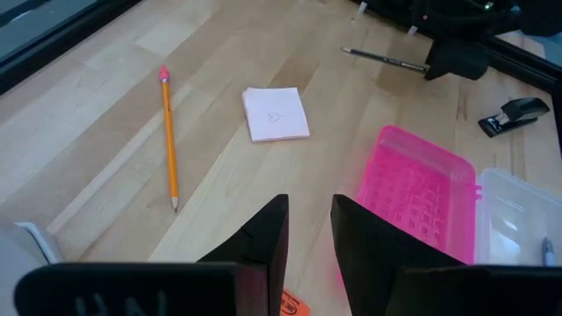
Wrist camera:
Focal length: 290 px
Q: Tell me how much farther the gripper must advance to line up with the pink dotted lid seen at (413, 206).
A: In the gripper's forward direction, the gap from the tips to the pink dotted lid seen at (413, 206) measures 21.5 centimeters.
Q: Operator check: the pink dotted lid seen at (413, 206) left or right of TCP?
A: In the photo, the pink dotted lid seen at (413, 206) is found to the right of the gripper.
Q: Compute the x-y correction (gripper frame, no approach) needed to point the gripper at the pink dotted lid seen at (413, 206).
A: The sideways and vertical offset from the gripper's axis to the pink dotted lid seen at (413, 206) is 15.0 centimeters to the right and 11.8 centimeters down.
